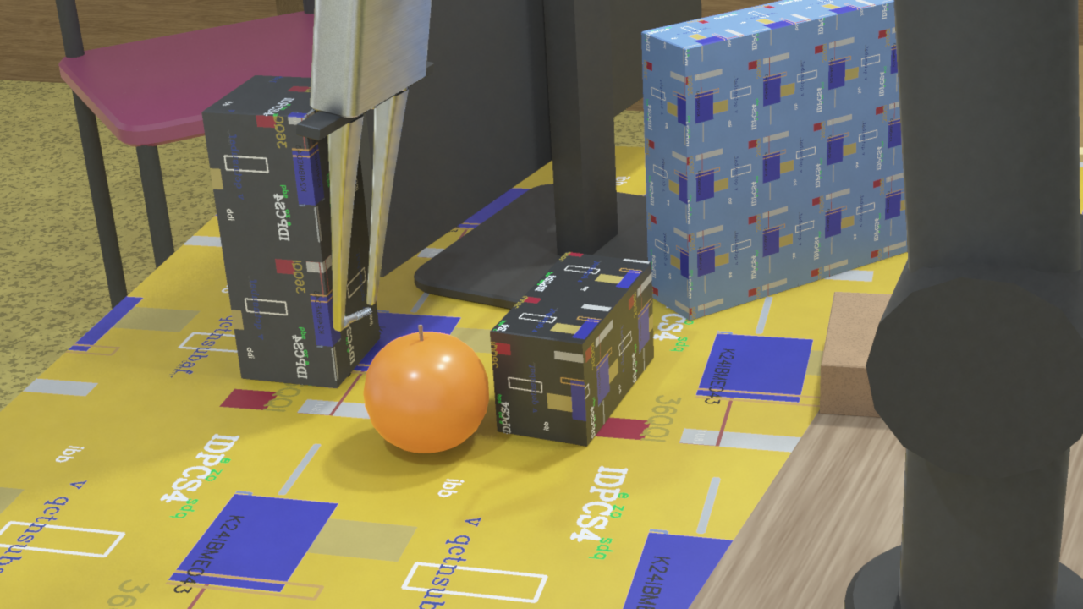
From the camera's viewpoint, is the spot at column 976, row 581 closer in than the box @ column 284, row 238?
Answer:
Yes.
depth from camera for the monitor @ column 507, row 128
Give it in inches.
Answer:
46.1 inches.
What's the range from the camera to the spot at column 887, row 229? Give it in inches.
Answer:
49.0 inches.
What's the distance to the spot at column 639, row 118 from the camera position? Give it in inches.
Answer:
136.5 inches.
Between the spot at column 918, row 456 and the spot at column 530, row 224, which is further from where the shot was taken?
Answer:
The spot at column 530, row 224.
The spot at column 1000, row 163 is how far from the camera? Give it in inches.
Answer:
26.3 inches.
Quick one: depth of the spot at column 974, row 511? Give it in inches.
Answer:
29.1 inches.
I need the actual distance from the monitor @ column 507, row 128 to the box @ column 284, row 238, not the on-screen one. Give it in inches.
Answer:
7.6 inches.
